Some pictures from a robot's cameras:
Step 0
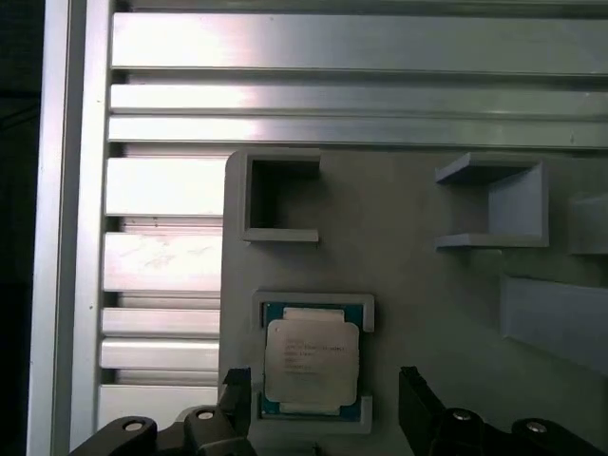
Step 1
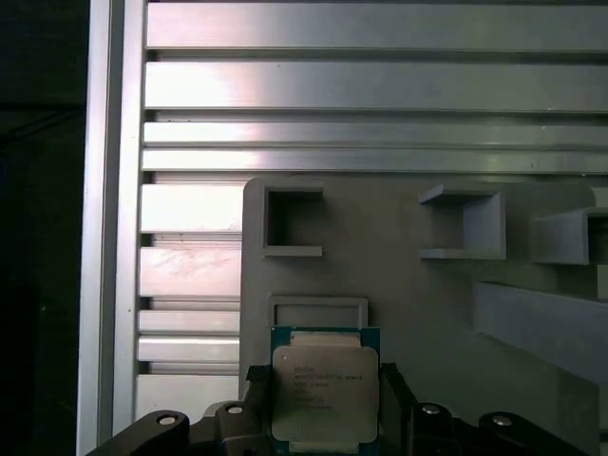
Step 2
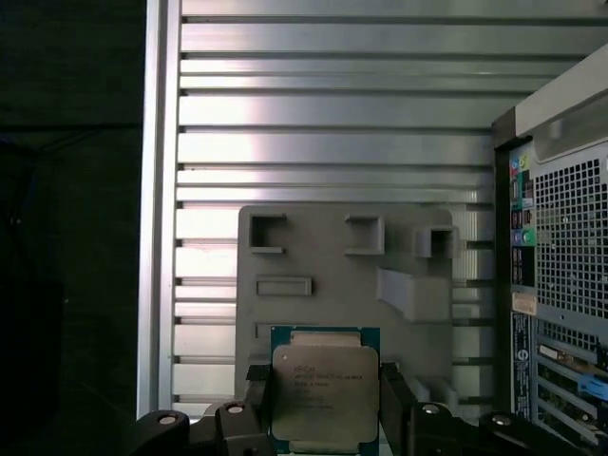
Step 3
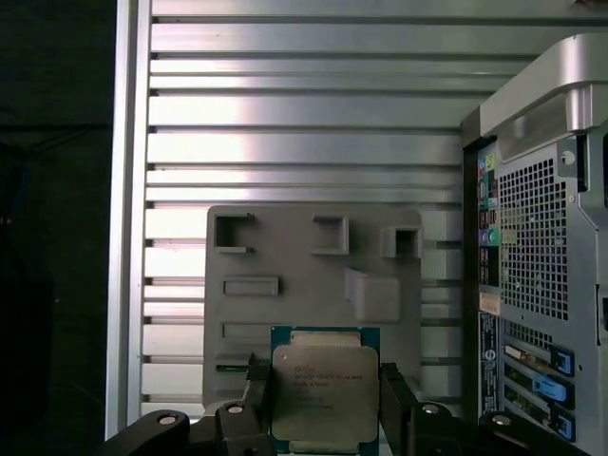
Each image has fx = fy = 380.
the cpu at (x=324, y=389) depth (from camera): 150 mm
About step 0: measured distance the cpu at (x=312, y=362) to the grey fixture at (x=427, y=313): 64 mm
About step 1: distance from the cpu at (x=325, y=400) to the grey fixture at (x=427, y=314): 105 mm
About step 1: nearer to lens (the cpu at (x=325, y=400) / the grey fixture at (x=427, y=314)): the cpu
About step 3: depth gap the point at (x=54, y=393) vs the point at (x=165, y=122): 811 mm
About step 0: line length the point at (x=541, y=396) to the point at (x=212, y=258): 182 mm
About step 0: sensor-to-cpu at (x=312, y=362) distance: 175 mm
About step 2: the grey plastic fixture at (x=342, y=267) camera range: 383 mm
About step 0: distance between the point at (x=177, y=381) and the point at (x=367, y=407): 99 mm
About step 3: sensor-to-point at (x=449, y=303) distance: 388 mm
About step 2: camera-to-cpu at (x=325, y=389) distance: 150 mm
